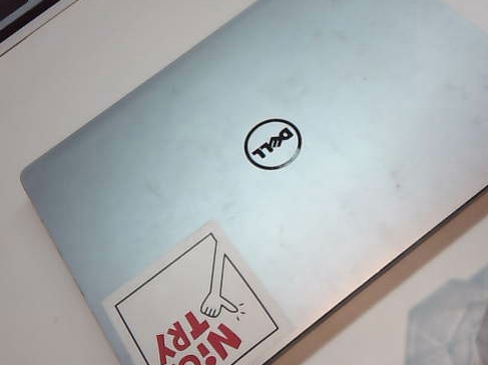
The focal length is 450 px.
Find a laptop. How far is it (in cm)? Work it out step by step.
Pixel: (337, 112)
Opposite edges: (91, 306), (478, 29)
Size in the image = √((478 - 91)² + (306 - 29)²) = 476 px
True size ≈ 32.2 cm
Depth = focal length × true size / size in the image = 450 × 32.2 / 476 = 30.4 cm
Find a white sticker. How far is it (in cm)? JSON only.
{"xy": [198, 317], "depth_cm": 27.9}
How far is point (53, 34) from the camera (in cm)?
42.6
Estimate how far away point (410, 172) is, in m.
0.29
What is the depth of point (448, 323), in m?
0.27
